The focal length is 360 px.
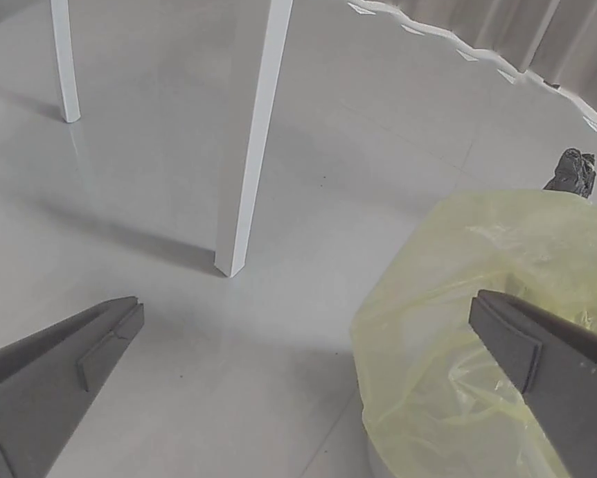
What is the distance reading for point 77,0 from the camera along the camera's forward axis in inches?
30.36

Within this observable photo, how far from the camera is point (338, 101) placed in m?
0.707

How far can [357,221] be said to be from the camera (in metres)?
0.524

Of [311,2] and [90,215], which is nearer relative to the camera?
[90,215]

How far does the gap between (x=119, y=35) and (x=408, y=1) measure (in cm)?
102.0

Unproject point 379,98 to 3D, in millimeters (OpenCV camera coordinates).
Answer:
(185, -308, 754)

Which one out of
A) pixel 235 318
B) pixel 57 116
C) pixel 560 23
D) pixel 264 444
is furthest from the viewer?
pixel 560 23

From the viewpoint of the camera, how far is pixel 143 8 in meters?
0.808

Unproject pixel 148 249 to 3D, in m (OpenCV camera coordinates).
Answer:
(-0.180, 0.019, 0.428)

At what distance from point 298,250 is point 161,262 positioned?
17.0 cm

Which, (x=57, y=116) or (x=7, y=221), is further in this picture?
(x=57, y=116)

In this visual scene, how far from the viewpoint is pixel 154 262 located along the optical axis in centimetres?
41.9

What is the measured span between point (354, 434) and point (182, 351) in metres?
0.189

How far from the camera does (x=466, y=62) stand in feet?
3.344

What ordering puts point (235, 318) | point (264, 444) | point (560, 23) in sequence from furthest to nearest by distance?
point (560, 23) > point (235, 318) > point (264, 444)

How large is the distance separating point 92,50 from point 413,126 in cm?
72.1

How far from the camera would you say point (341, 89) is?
0.741 metres

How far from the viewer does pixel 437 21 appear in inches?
43.35

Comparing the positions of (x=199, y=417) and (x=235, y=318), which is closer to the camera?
(x=199, y=417)

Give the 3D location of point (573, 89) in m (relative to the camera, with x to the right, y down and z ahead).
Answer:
(1.020, -0.472, 1.034)

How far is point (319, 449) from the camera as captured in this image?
0.345 m

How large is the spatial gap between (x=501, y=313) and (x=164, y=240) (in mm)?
412

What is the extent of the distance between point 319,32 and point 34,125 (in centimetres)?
78.5
